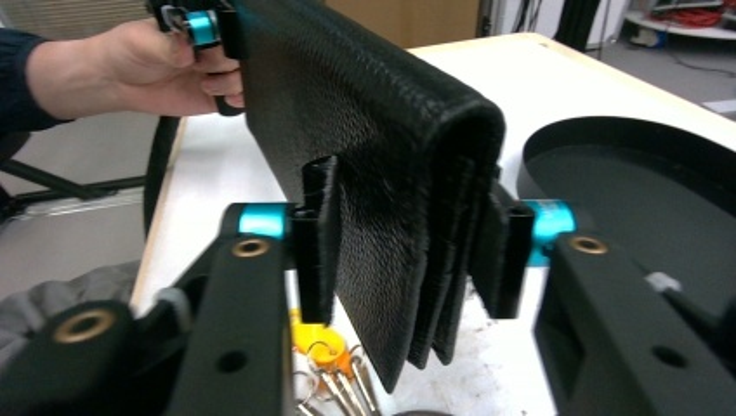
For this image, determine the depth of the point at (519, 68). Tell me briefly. Around 50.2 cm.
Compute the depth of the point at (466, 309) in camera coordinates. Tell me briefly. The camera is 22.4 cm from the point at (466, 309).
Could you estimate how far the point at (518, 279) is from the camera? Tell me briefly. The camera is 8.4 cm from the point at (518, 279).
